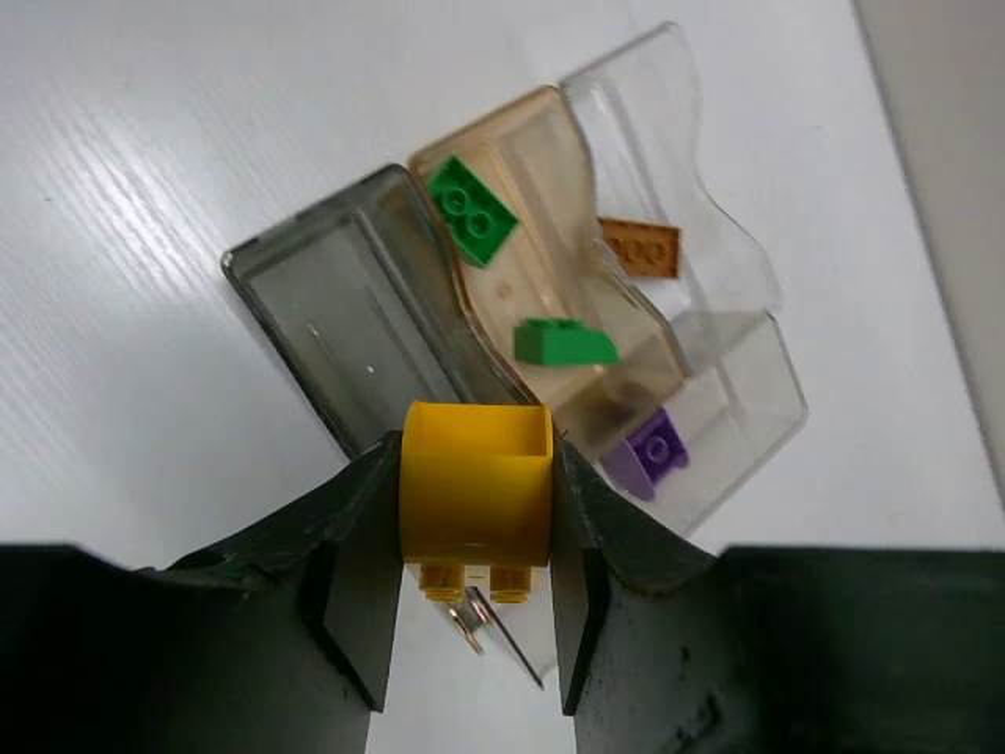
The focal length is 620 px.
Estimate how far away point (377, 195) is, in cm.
26.9
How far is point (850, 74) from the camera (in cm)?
45.2
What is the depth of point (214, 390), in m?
0.277
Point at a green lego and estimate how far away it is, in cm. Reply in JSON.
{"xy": [479, 220], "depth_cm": 30.6}
